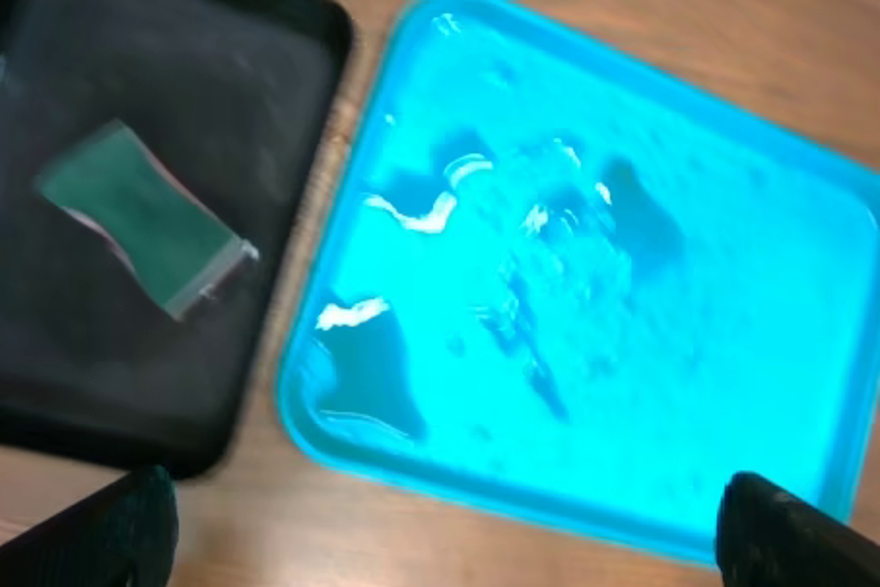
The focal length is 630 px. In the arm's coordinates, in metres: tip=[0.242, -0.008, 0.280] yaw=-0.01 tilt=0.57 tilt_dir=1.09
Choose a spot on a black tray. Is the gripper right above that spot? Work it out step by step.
Black tray: at (6, 345)
Going straight down, the gripper lands at: (310, 354)
Gap right in the picture ≈ -0.158 m
Gap up in the picture ≈ 0.007 m
Picture right, in the arm's axes = (cos(yaw), sin(yaw)) = (cos(-0.01), sin(-0.01)) = (1.000, -0.010)
Picture up, in the arm's axes = (-sin(yaw), cos(yaw)) = (0.010, 1.000)
Move = gap right × picture right + gap up × picture up = -0.158 × (1.000, -0.010) + 0.007 × (0.010, 1.000) = (-0.158, 0.009) m
New position = tip + move = (0.242, -0.008) + (-0.158, 0.009) = (0.084, 0.001) m
Length of the move = √((-0.158)² + 0.009²) = 0.158 m
Lined up (within 0.02 m)? 0.158 ≥ 0.02, so no
